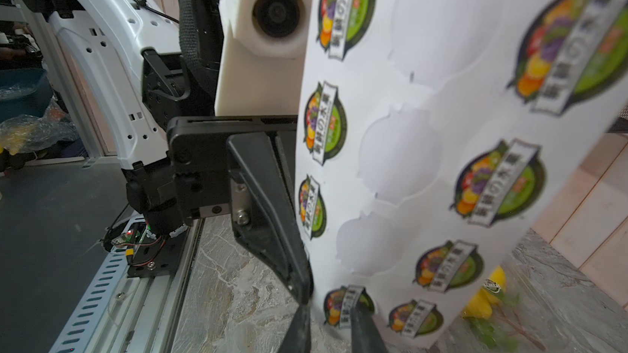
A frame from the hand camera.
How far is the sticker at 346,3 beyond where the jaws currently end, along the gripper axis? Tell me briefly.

0.8 centimetres forward.

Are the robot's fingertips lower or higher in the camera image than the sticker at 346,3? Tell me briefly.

The robot's fingertips are lower in the camera image.

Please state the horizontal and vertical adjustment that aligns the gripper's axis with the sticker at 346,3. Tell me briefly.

Needs 0.2 centimetres right and 9.5 centimetres up to point at the sticker at 346,3.

